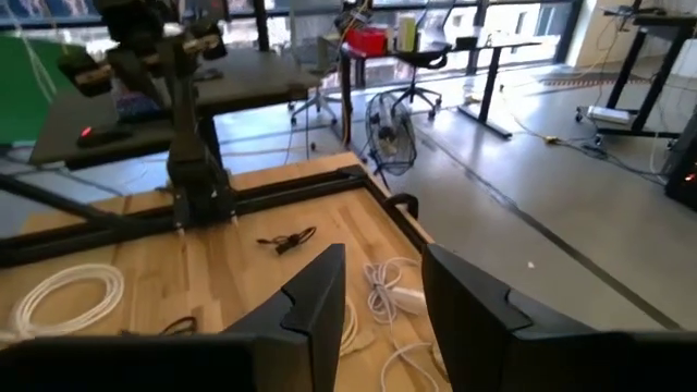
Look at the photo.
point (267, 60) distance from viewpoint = 53 in
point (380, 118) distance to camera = 95 in
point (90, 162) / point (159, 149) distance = 6 in
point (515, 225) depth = 85 in
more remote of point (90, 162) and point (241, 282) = Point (90, 162)
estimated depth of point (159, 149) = 38 in
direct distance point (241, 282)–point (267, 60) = 40 in
